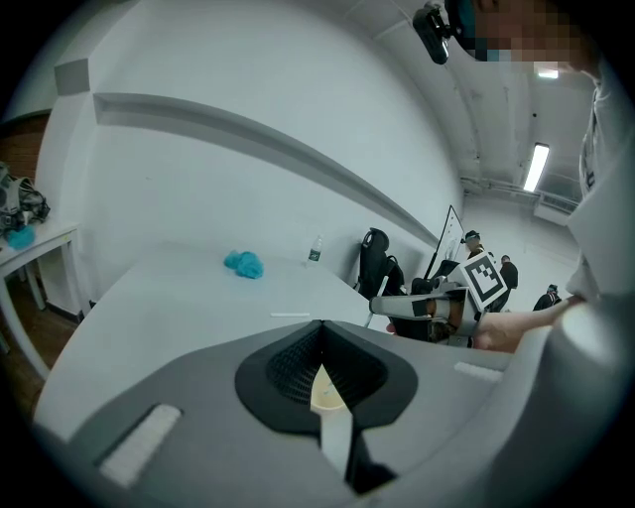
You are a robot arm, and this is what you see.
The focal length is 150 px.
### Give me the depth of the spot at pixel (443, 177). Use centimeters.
185.1 cm

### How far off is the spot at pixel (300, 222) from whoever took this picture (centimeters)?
108.6 cm

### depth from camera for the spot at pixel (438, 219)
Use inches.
80.9 in

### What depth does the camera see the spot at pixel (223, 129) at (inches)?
25.4 in

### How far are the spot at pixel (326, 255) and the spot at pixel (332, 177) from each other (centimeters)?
65.5 cm

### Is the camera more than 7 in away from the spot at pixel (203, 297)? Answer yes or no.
Yes

